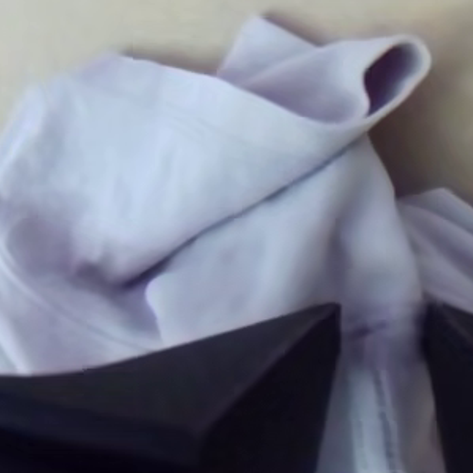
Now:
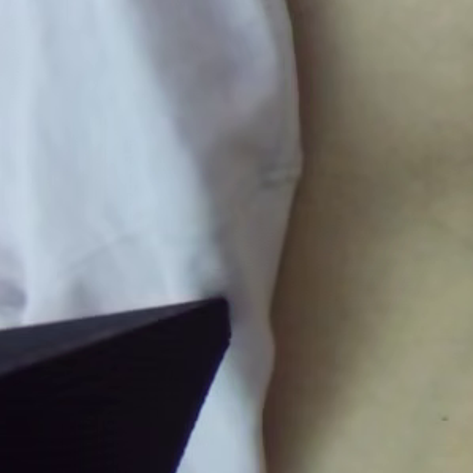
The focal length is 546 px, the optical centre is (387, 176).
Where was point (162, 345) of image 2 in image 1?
on the gripper
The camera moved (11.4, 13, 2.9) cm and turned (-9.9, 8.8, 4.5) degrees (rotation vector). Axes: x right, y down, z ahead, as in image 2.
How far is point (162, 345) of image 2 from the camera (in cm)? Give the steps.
Same point in image 1: it moves with the camera, so can't triangulate
Estimated depth ~ 8.1 cm
